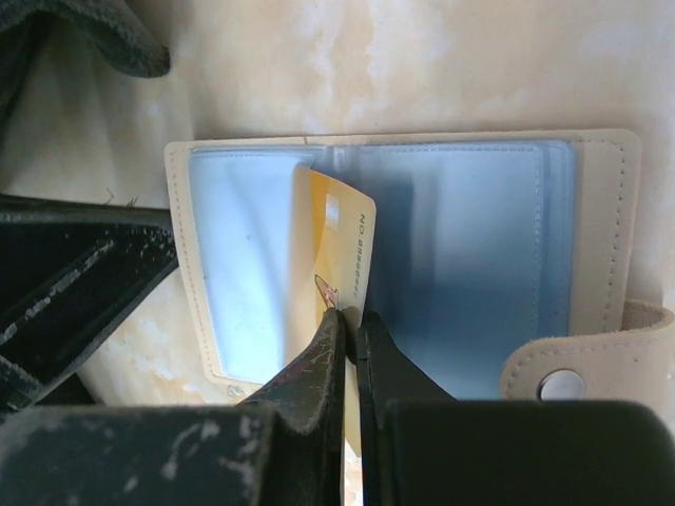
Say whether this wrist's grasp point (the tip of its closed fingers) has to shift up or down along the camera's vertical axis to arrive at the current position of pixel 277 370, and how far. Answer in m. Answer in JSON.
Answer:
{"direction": "down", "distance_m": 0.028}

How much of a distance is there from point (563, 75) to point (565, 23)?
0.47 inches

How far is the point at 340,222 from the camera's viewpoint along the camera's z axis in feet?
0.464

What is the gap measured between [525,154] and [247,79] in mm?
106

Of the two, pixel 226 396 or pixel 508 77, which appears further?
pixel 226 396

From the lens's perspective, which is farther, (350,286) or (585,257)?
(350,286)

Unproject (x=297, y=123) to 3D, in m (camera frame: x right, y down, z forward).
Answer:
(-0.013, -0.045, 0.161)

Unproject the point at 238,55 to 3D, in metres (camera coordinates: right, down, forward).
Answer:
(-0.036, -0.073, 0.171)

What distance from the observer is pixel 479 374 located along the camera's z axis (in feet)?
0.446

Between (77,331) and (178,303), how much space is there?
0.198ft

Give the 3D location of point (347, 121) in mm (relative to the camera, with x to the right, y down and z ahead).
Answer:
(4, -43, 149)

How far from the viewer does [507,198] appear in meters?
0.119

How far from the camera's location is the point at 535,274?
0.119 metres

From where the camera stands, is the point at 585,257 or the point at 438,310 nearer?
the point at 585,257

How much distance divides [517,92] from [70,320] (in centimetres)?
16.4

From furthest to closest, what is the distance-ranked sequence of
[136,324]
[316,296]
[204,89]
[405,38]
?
[136,324] → [204,89] → [316,296] → [405,38]

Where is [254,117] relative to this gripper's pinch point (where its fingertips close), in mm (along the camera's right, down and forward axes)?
(-38, -72, 24)

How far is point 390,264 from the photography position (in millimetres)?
143

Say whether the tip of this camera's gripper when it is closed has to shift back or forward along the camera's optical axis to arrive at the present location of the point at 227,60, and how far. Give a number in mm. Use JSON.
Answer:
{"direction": "forward", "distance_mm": 26}

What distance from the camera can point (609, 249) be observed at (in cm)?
10.8

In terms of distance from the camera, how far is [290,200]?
165mm

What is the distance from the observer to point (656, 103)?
0.099m

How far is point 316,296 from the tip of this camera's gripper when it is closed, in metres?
0.020

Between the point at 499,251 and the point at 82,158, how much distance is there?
0.739 ft

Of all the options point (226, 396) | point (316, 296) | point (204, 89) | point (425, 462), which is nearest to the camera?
point (425, 462)

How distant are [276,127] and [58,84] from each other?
6.09 inches

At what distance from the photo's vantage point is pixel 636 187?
10.3 cm
